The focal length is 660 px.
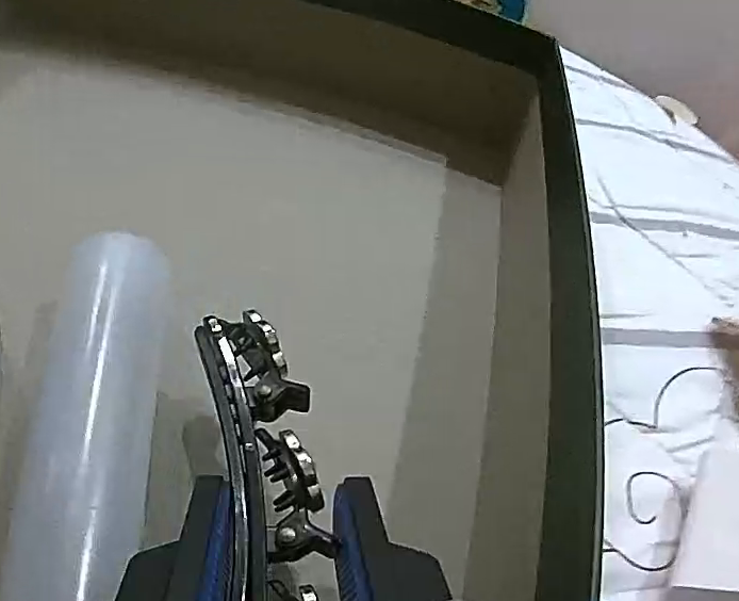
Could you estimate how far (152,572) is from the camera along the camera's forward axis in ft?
0.282

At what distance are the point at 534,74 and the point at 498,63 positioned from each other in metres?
0.013

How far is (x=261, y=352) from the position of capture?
138mm

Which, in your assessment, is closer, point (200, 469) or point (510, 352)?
point (200, 469)

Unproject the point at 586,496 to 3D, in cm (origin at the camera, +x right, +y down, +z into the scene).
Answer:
(3.8, 3.3, 10.5)

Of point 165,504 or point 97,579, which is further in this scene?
point 165,504

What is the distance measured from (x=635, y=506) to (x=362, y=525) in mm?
107

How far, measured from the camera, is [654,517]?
0.552 ft

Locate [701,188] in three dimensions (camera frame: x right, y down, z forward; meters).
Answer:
(0.169, -0.058, 0.299)

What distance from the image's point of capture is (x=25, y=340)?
0.147 meters

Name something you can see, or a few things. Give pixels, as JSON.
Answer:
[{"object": "clear tube", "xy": [95, 436]}, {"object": "black hair clip", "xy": [265, 447]}]

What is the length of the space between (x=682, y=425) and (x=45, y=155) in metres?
0.226

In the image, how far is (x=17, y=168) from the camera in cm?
18.5

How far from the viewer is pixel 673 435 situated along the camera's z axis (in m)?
0.190

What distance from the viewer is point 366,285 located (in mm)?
190

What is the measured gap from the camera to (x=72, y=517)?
10.5cm

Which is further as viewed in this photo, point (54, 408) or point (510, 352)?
point (510, 352)

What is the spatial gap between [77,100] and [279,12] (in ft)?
0.270
